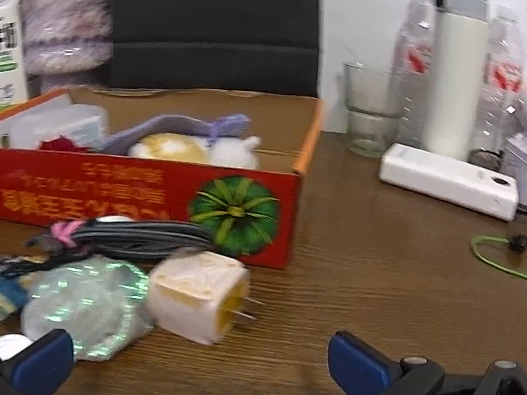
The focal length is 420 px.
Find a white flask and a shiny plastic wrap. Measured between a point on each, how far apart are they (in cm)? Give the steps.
White flask: pixel (461, 1), depth ≈ 32.4 cm
Shiny plastic wrap: pixel (94, 298), depth ≈ 19.3 cm
Gap in the image plane ≈ 42.4 cm
Depth gap = 32.4 - 19.3 = 13.1 cm
Distance = sqrt(gap in the image plane^2 + depth gap^2) = sqrt(42.4^2 + 13.1^2) = 44.4 cm
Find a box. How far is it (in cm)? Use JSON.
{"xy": [28, 187], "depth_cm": 31.0}
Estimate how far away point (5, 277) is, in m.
0.20
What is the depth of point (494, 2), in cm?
41.8
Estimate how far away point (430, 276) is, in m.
0.27
